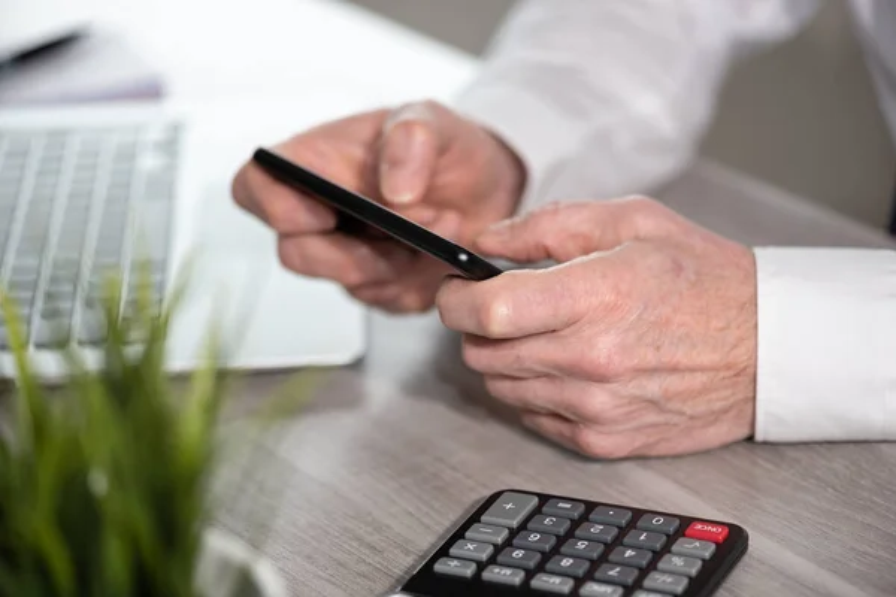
Question: Could you estimate how far the black smartphone is from the camera?
Answer: Somewhere near 90.5 cm.

Question: Could you estimate how far point (172, 424) is from the camera?
Answer: Somewhere near 68.0 cm.

Question: Could you estimate how far point (666, 187) is from the camera?
Answer: Somewhere near 120.8 cm.

Question: Could you estimate how far point (593, 436) is from the camera?
Answer: Somewhere near 93.2 cm.

Question: Could you estimate how far point (481, 461) is from the camera?
Answer: Somewhere near 94.4 cm.

Question: Report the point-to-point distance between the black smartphone at pixel (375, 217) and point (481, 461).
Answer: It's about 12.2 cm.

